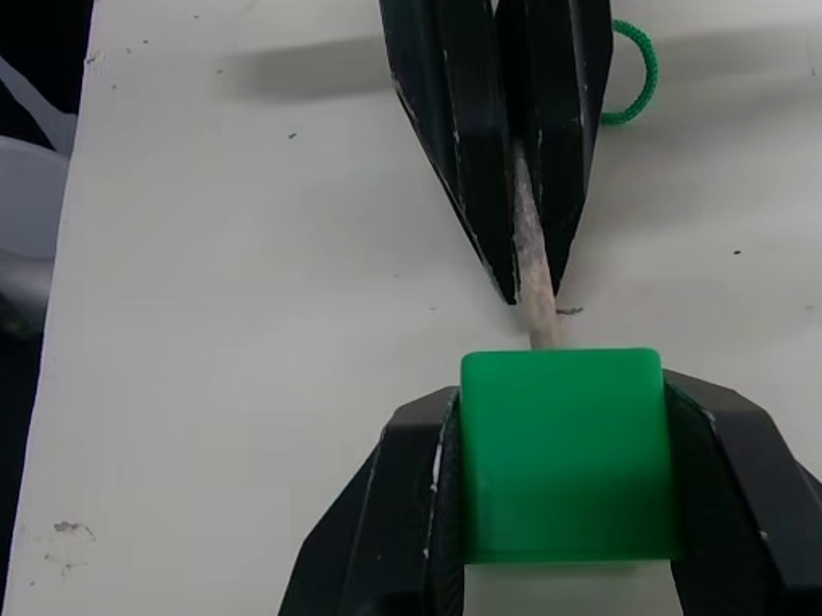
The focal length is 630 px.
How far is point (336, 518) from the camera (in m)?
0.067
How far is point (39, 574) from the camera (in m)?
0.104
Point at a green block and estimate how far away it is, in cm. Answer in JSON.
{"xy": [564, 452], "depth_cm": 8.1}
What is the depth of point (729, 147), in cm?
13.1
